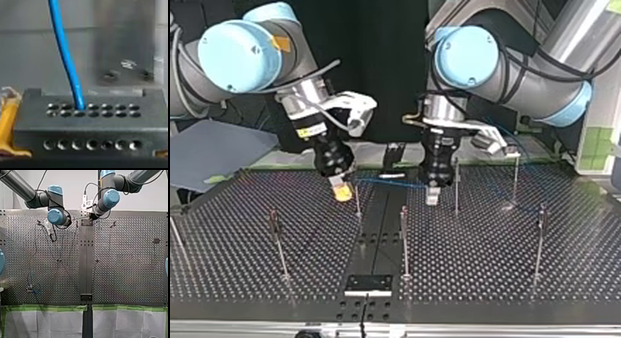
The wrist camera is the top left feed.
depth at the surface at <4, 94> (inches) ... 15.4
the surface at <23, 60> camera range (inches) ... 15.0
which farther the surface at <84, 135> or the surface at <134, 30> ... surface at <134, 30>
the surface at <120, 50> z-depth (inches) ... 14.3
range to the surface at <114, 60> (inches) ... 14.4
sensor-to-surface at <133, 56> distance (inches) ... 14.3
